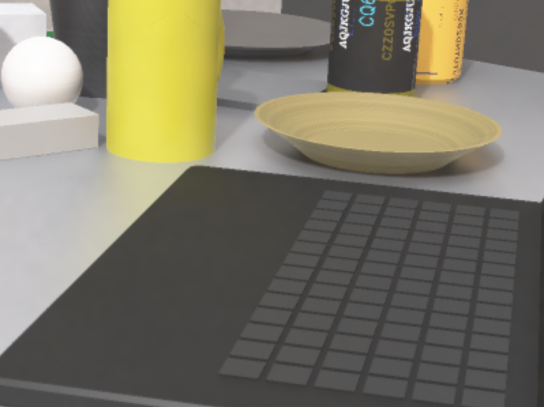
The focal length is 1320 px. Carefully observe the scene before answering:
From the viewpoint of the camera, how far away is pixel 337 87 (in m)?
1.022

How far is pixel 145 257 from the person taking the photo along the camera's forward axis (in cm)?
63.9

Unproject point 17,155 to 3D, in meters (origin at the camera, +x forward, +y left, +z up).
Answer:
(0.836, 0.161, 0.030)

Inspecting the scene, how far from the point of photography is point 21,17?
1.036 m

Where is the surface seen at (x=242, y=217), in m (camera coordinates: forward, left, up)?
(0.708, 0.016, -0.007)

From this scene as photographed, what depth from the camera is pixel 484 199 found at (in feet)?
2.509

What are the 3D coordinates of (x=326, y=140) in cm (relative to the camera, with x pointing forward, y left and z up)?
(90.6, -3.7, 4.3)

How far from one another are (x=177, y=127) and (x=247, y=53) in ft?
1.152

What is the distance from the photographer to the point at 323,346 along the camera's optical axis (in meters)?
0.548

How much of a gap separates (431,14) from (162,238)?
1.644ft

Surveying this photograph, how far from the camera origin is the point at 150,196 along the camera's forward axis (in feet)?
2.543

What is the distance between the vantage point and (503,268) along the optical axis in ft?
2.128

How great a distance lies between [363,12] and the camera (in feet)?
3.259

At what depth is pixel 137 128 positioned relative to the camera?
2.762ft
